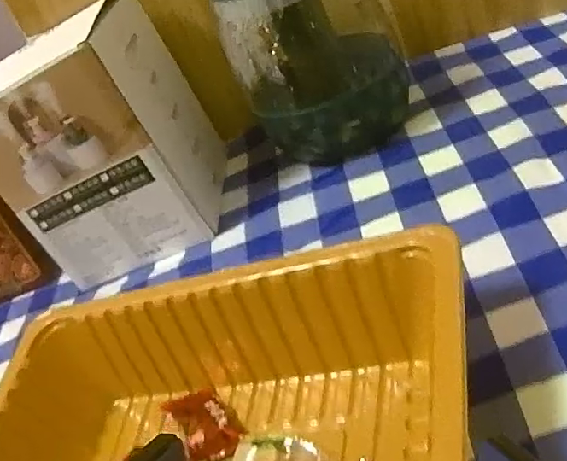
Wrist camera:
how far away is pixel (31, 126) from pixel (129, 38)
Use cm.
~10 centimetres
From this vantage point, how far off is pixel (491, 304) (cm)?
Somewhere near 33 centimetres.
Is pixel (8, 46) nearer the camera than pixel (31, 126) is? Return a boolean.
False
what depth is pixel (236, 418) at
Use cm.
Estimated at 34 centimetres.
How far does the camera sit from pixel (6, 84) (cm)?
It's roughly 42 centimetres from the lens.
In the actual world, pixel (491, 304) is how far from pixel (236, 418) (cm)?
15 centimetres
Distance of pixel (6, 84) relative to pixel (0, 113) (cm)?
I get 2 centimetres.
